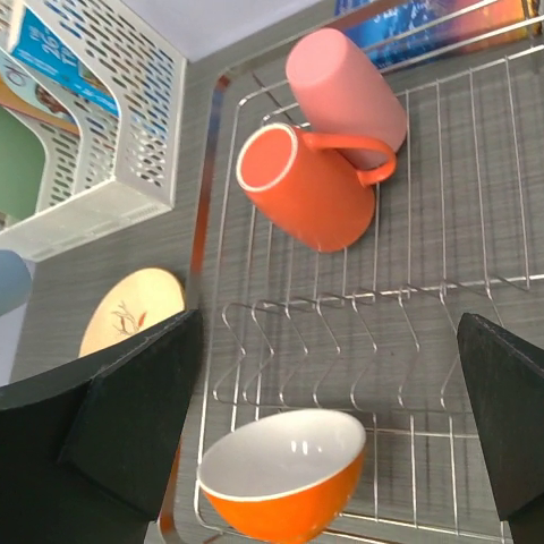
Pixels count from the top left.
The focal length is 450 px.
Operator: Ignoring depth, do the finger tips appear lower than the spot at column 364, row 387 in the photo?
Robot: No.
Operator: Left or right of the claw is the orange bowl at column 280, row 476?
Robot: Hmm, left.
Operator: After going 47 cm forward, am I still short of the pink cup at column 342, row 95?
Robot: no
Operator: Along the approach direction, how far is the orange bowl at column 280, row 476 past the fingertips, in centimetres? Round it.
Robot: 1 cm.
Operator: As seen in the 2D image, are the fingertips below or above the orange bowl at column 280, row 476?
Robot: In the 2D image, the fingertips are above the orange bowl at column 280, row 476.
